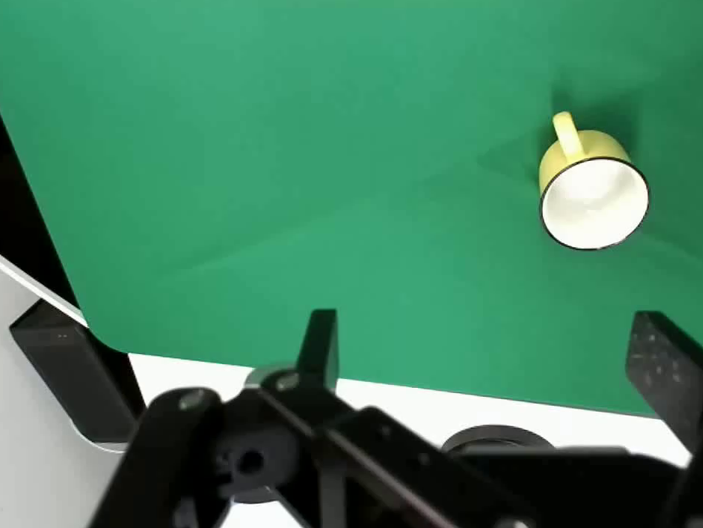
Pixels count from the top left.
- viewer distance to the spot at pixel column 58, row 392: 1144 mm
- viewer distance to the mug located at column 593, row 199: 541 mm
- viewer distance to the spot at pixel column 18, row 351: 1111 mm
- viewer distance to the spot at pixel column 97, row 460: 1277 mm
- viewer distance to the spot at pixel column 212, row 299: 774 mm
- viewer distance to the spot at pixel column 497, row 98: 532 mm
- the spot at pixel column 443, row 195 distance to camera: 605 mm
